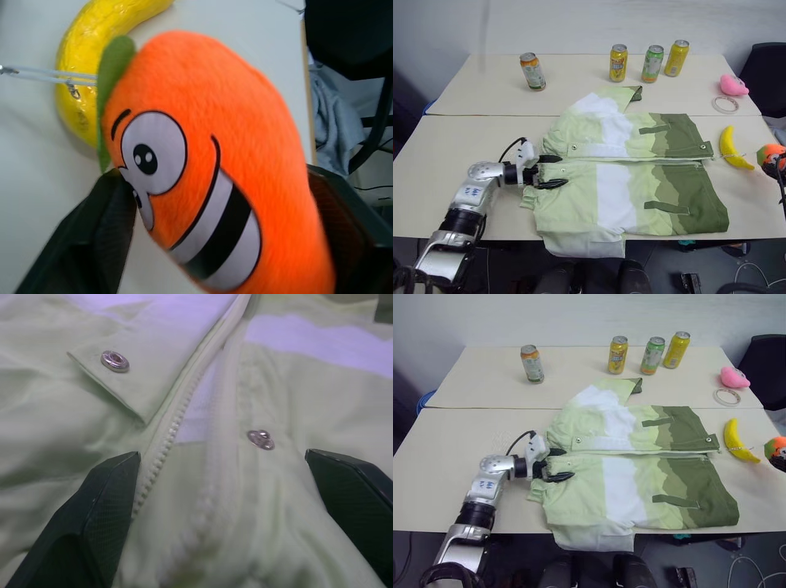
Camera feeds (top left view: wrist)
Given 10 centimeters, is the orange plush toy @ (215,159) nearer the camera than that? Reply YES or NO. YES
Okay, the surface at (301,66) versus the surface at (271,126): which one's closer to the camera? the surface at (271,126)
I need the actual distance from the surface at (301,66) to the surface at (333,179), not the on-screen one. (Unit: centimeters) approx. 22.4 centimeters
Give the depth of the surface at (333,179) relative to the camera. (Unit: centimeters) approx. 7.4 centimeters
